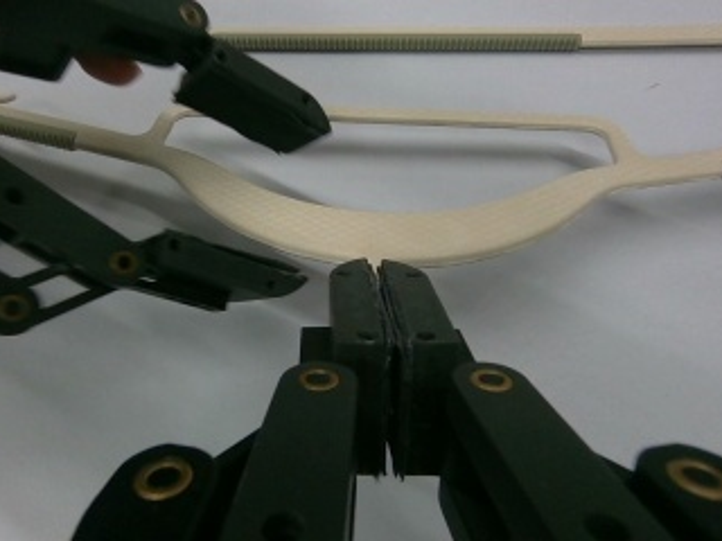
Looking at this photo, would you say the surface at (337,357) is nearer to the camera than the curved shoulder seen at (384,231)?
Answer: Yes.
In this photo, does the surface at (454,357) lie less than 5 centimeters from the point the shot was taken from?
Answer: No.
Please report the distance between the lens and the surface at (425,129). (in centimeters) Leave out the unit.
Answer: 18.3
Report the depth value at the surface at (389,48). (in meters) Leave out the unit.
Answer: 0.201
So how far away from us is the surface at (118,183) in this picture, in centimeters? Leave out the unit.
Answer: 17.6
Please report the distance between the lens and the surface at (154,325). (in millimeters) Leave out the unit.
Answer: 153
